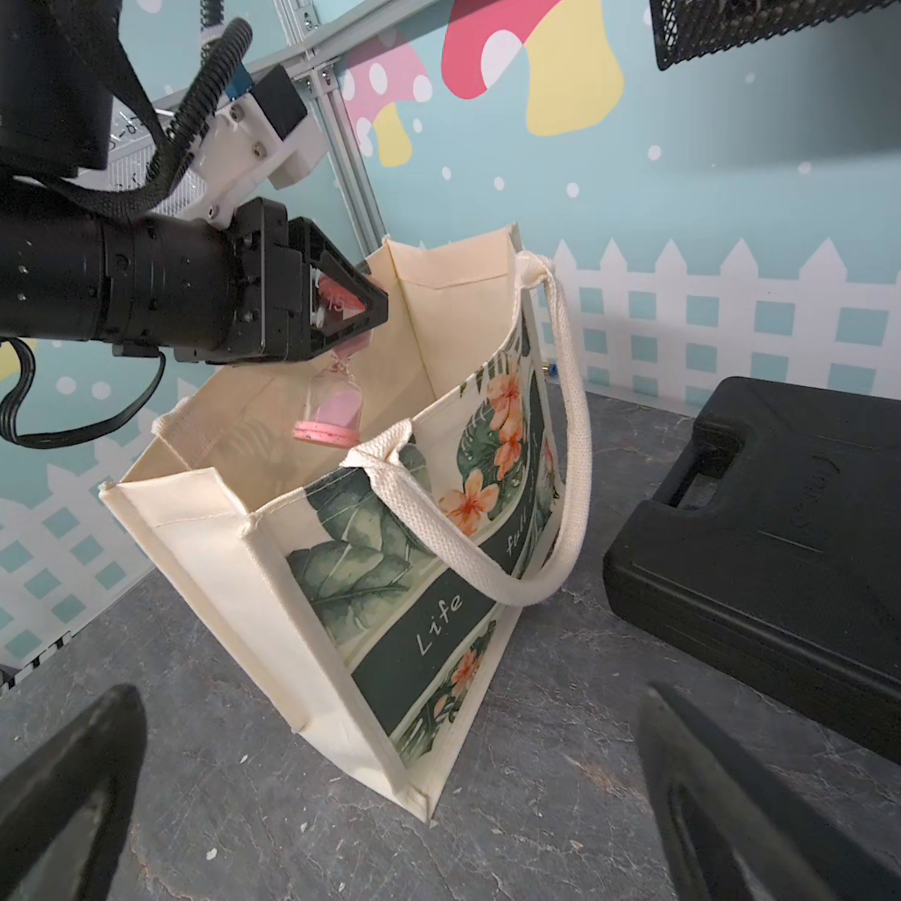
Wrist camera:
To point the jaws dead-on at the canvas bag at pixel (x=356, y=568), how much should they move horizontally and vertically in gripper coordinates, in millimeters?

left 20 mm / down 79 mm

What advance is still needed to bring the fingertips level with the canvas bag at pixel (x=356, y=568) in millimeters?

135 mm

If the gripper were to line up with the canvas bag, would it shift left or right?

left

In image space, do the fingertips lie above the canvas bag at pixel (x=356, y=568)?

no

